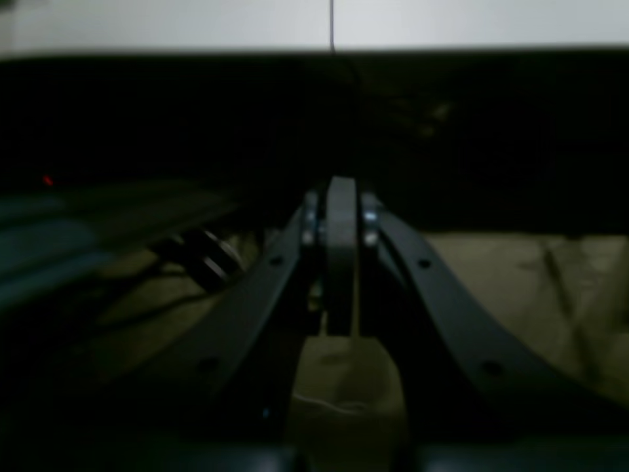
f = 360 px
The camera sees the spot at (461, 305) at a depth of 6.6 centimeters.
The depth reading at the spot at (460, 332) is 6.0 centimeters.
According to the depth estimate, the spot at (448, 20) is 14.8 centimeters from the camera.
